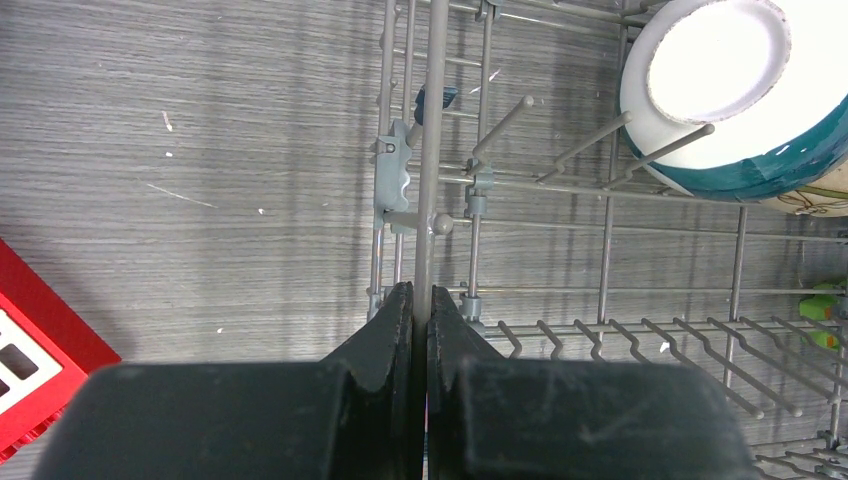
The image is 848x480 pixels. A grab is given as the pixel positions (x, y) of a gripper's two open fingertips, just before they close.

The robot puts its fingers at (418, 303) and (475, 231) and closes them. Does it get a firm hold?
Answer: No

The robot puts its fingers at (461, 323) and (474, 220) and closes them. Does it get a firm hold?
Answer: No

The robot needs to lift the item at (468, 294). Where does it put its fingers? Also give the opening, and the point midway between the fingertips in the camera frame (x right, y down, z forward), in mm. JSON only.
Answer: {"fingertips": [[435, 283], [499, 283]], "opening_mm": 44, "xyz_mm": [29, 26, 280]}

